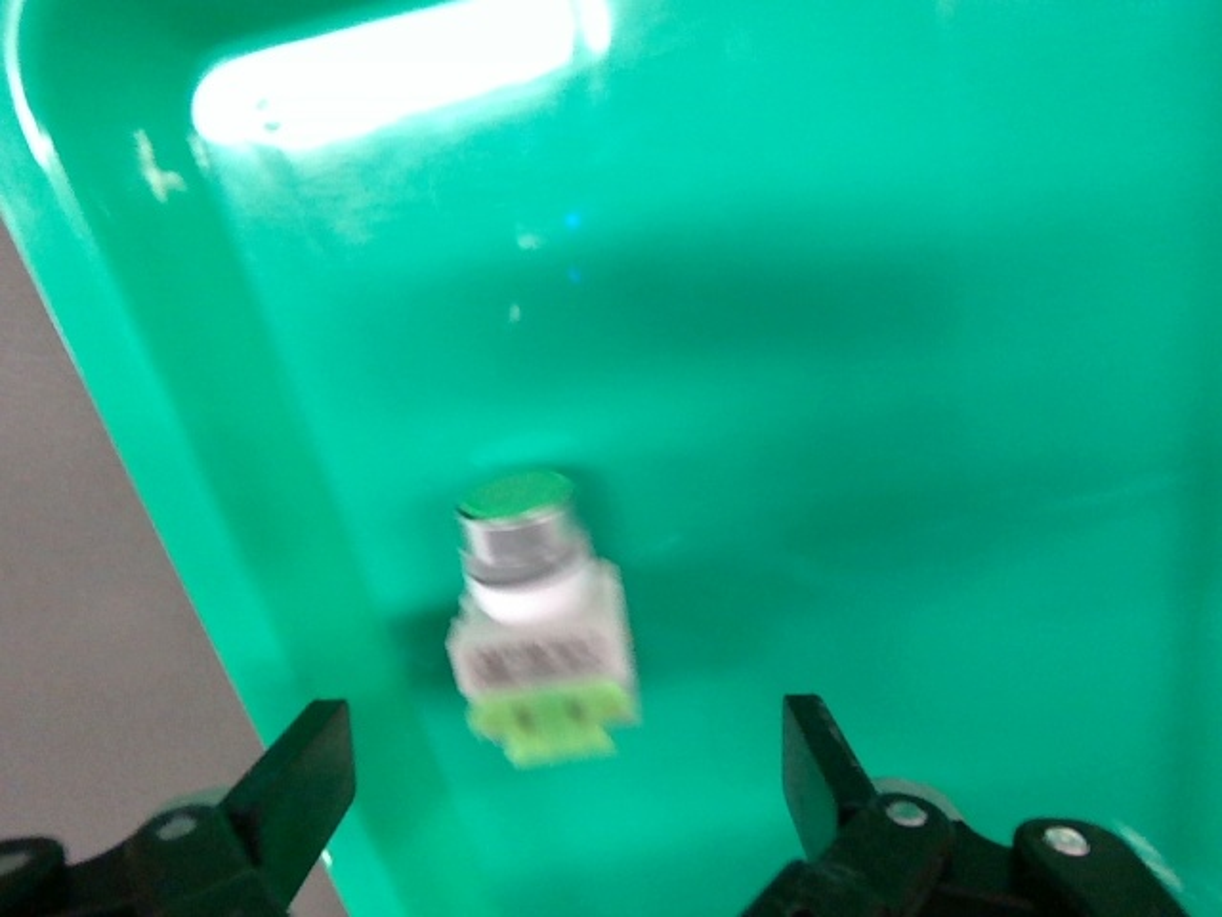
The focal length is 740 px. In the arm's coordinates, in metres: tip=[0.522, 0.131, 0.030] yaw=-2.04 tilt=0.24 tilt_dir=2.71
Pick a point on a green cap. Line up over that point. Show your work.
Green cap: at (516, 497)
Where the gripper would land: (571, 730)
Offset right in the image ≈ -0.011 m
Offset up in the image ≈ 0.051 m
Image right, in the arm's axes = (cos(yaw), sin(yaw)) = (cos(-2.04), sin(-2.04)) = (-0.452, -0.892)
Image up, in the arm's axes = (-sin(yaw), cos(yaw)) = (0.892, -0.452)
Move = offset right * image right + offset up * image up = -0.011 * (-0.452, -0.892) + 0.051 * (0.892, -0.452) = (0.050, -0.013) m
Target = tip + move = (0.522, 0.131) + (0.050, -0.013) = (0.572, 0.118) m
Length of the move = sqrt(0.050^2 + (-0.013)^2) = 0.052 m
Lined up to begin with (within 0.02 m)? 0.052 >= 0.02, so no
